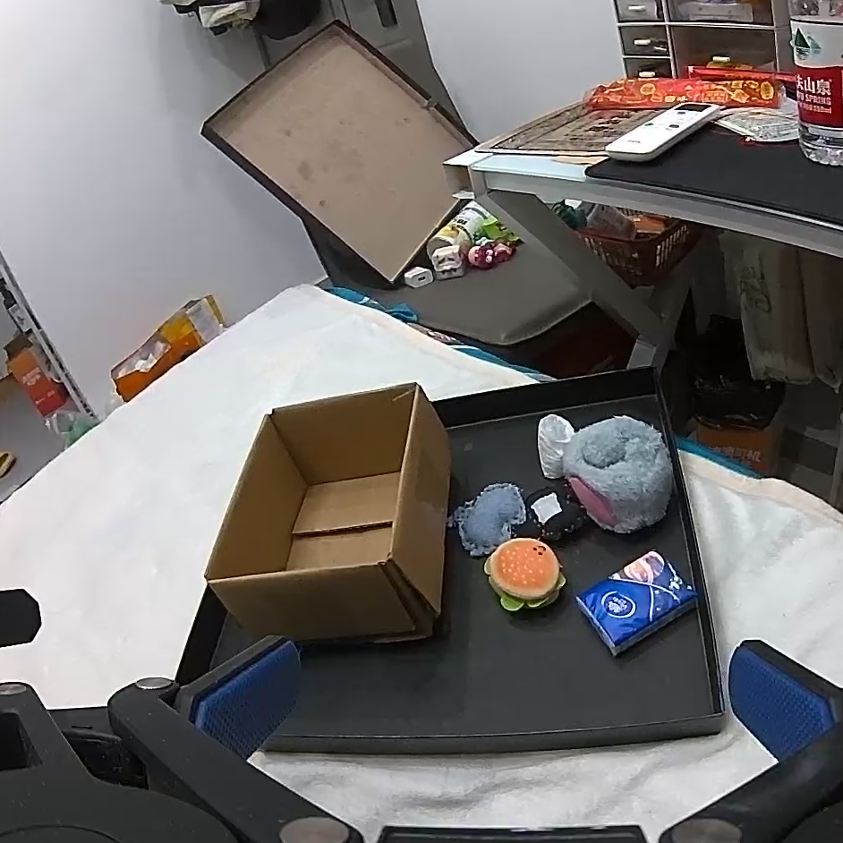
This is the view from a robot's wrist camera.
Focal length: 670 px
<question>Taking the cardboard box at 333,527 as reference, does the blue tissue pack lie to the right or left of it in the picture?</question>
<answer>right</answer>
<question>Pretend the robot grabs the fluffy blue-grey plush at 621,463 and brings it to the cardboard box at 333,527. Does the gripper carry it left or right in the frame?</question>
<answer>left</answer>
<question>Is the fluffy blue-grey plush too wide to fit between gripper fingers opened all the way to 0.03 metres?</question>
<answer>Yes.</answer>
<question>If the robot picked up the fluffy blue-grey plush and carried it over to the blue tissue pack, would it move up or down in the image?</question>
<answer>down</answer>
